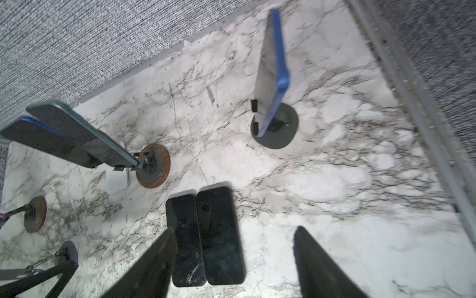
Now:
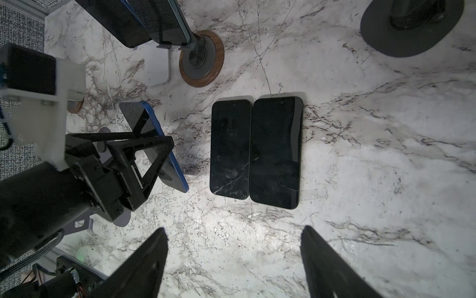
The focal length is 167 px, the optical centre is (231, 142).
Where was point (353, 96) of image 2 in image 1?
[261, 179]
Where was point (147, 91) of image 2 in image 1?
[109, 198]
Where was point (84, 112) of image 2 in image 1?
[45, 229]
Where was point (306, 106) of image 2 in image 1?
[234, 190]
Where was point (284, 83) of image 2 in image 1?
[216, 175]
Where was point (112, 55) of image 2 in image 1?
[76, 169]
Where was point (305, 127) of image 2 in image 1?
[236, 207]
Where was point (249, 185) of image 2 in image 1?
[205, 269]
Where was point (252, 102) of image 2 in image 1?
[195, 194]
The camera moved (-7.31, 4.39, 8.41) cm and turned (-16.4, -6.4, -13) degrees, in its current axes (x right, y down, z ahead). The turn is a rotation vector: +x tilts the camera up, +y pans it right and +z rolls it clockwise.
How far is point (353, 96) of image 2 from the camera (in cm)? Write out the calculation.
In image 1: (261, 179)
Lens distortion: small
With the camera's turn undone = (261, 179) rotated by (16.4, 6.4, 13) degrees = (276, 139)
Shift in x = 276 − 353 = -77 px
Pixels from centre = 276 − 231 = 45 px
Depth = (focal length × move right − pixels from centre × move ahead) ÷ shift = (167 × (-7.31) − 45 × 8.41) ÷ (-77) = (-1220.77 − 378.45) ÷ (-77) = -1599.22 ÷ (-77) = 20.8 cm
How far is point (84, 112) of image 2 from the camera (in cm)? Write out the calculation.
In image 1: (45, 229)
Lens distortion: small, but non-square pixels can throw off triangulation
Depth ≈ 46.0 cm
